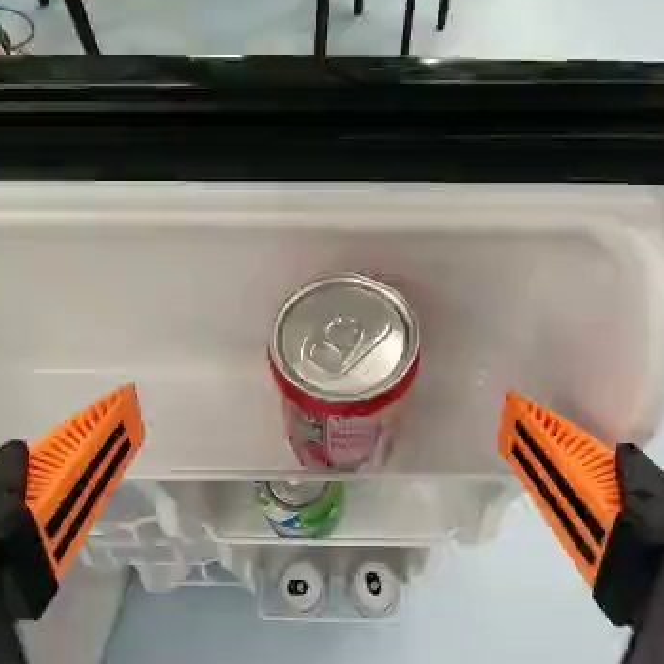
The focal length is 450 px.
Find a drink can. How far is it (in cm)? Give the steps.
Position in the image: (343, 341)
Opposite edges: (273, 371), (415, 371)
Apparent size = 415 − 273 = 142 px
True size ≈ 4.9 cm
Distance from the camera = focal length × true size / apparent size = 450 × 4.9 / 142 = 15.5 cm
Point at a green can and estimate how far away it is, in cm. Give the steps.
Position in the image: (297, 510)
Opposite edges: (261, 509), (339, 509)
Apparent size = 339 − 261 = 78 px
True size ≈ 5.6 cm
Distance from the camera = focal length × true size / apparent size = 450 × 5.6 / 78 = 32.3 cm
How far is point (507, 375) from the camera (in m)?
0.228
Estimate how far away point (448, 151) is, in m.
0.141
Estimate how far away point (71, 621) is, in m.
0.549
